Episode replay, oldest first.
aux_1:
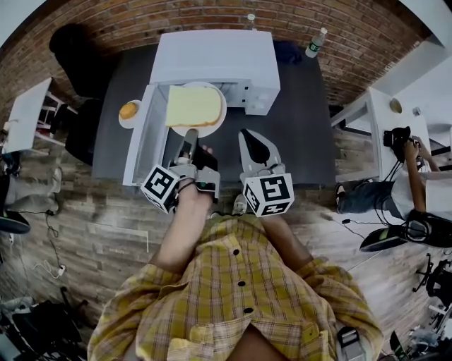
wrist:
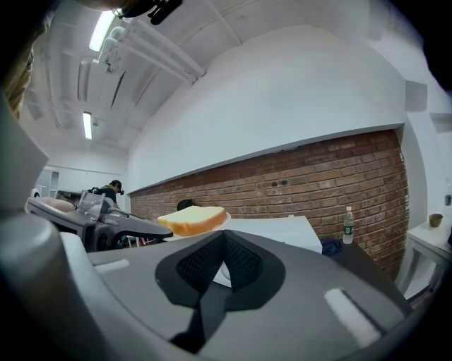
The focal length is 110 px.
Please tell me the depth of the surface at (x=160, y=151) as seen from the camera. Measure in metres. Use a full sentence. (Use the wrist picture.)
Seen from the camera, the surface at (x=160, y=151) lies at a depth of 1.47 m.
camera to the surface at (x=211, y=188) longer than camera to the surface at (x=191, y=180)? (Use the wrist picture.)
No
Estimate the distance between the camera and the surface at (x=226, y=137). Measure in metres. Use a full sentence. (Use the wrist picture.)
The distance between the lens and the surface at (x=226, y=137) is 0.83 m.
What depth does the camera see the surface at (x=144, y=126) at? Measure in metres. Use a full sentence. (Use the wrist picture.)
The distance from the camera to the surface at (x=144, y=126) comes out to 2.33 m.
